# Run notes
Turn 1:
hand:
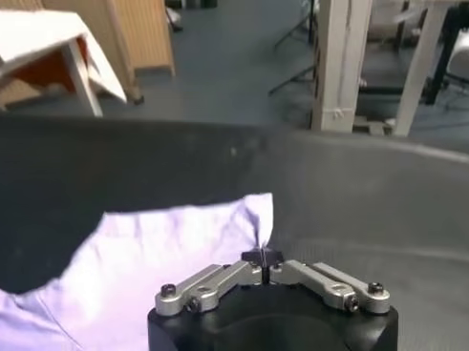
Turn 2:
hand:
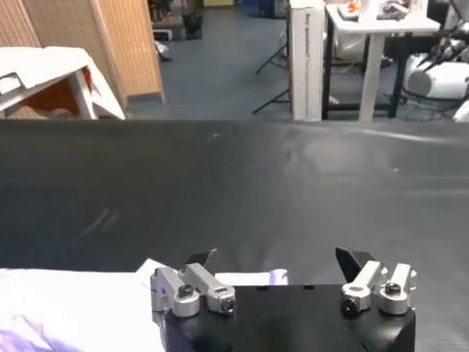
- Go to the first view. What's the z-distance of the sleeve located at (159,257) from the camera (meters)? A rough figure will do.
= 0.3
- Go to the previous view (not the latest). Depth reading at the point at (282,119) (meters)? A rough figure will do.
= 1.9
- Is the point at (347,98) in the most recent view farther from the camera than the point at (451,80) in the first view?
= yes
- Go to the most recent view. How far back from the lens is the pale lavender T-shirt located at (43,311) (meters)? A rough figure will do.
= 0.3
